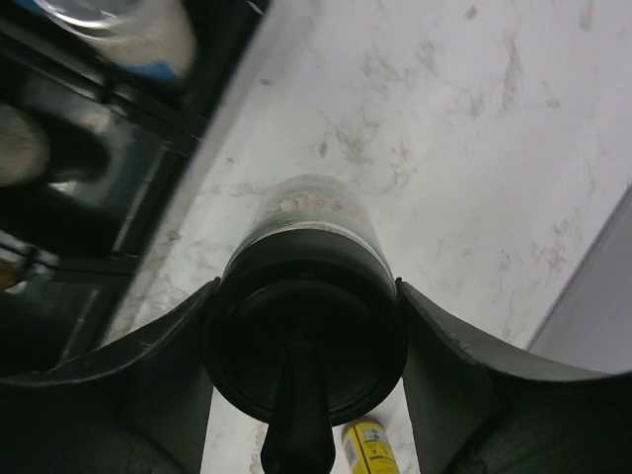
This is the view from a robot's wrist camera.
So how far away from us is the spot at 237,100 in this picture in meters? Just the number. 0.325
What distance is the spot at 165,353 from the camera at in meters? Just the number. 0.086
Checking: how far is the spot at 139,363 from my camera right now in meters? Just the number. 0.075
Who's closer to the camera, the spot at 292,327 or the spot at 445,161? spot at 292,327
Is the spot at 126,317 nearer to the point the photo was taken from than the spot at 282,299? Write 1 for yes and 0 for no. 0
